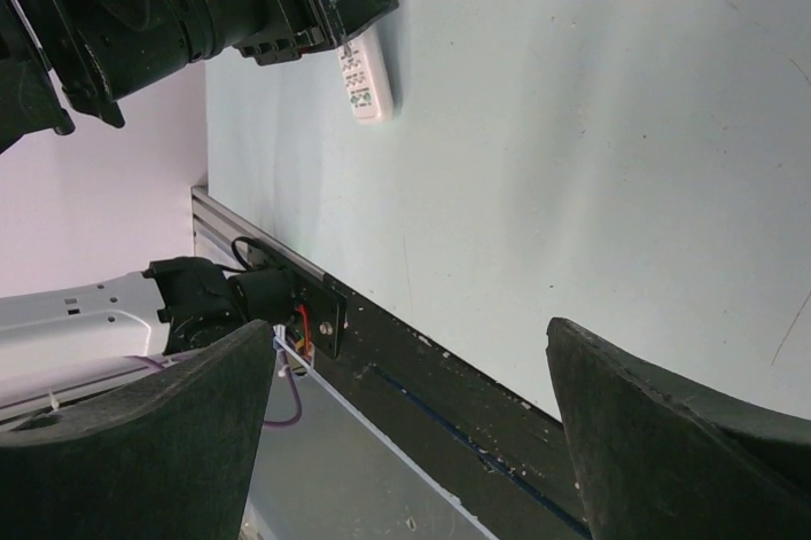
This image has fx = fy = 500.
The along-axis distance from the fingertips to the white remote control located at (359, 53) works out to 0.28 metres.
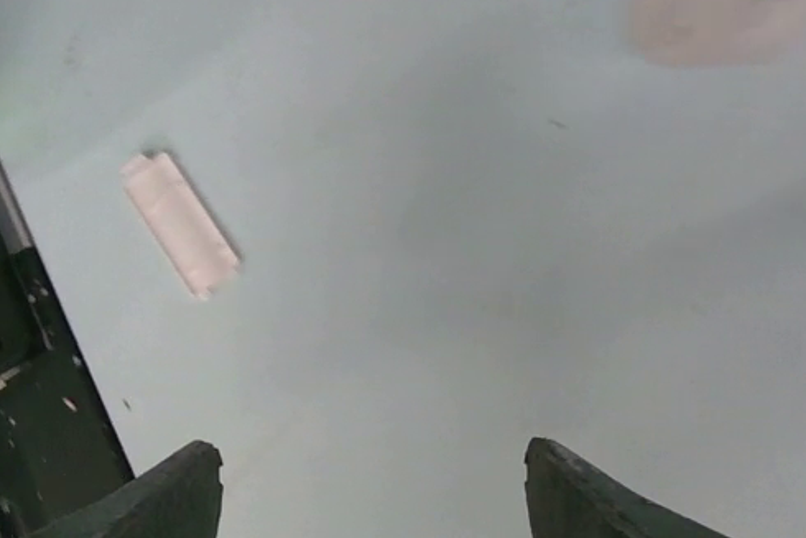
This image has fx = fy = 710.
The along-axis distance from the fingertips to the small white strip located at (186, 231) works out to 0.14 metres.
